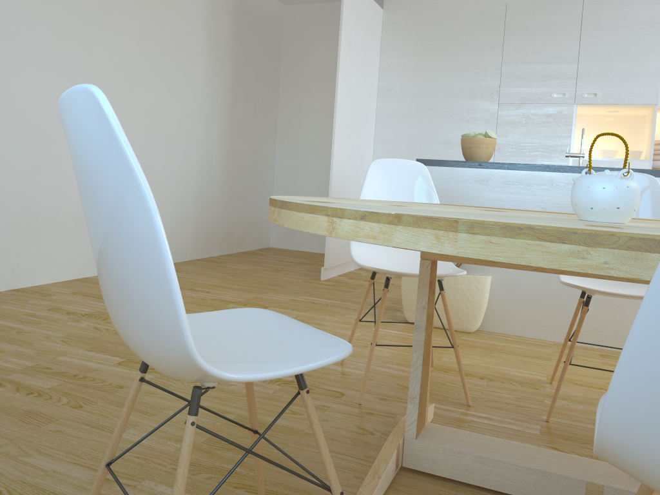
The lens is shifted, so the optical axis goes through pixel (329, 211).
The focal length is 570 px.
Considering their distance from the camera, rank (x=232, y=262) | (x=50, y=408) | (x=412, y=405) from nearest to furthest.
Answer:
1. (x=412, y=405)
2. (x=50, y=408)
3. (x=232, y=262)

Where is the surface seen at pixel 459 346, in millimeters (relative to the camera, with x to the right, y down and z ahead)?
(648, 677, 2860)

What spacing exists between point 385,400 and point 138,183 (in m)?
1.55

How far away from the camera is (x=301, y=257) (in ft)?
19.0

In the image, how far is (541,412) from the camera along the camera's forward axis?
6.76 ft

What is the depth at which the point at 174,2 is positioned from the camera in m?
4.64

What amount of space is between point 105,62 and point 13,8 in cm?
74

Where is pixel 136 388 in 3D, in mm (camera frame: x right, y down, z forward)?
(-371, 340, 1096)

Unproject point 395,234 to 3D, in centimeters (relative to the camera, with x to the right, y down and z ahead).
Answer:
(13, 4, 111)

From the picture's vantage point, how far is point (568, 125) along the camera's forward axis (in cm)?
469

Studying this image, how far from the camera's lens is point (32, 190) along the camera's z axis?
11.7 ft

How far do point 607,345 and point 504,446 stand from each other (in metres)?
1.74

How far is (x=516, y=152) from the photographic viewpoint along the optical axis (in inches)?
191

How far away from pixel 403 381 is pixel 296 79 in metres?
4.59

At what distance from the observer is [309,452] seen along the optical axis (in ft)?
5.38

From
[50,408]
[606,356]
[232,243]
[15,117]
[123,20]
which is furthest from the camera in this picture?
[232,243]

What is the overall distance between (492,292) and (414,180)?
1.06 metres

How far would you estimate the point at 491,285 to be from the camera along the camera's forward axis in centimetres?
321

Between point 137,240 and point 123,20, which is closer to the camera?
point 137,240

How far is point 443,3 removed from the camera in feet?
16.6

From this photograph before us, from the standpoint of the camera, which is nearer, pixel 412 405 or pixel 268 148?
pixel 412 405

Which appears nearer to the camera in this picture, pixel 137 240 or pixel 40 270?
pixel 137 240

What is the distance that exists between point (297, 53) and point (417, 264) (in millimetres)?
4438
